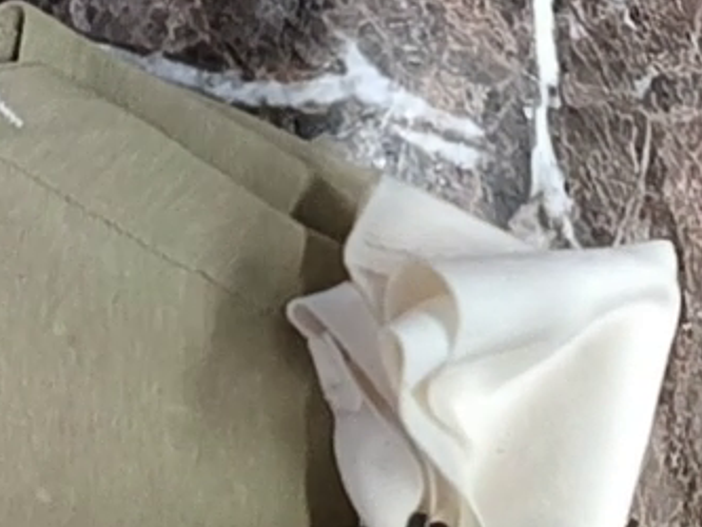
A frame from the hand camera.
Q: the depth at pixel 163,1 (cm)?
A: 10.7
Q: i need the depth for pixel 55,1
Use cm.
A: 10.0
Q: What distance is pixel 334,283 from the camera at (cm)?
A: 10.4
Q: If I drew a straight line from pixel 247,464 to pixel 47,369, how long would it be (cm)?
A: 2.9
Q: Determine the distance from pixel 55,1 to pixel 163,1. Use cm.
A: 1.7
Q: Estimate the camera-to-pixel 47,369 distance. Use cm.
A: 8.6
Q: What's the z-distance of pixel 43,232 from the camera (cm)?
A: 8.9
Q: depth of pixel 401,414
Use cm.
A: 9.4
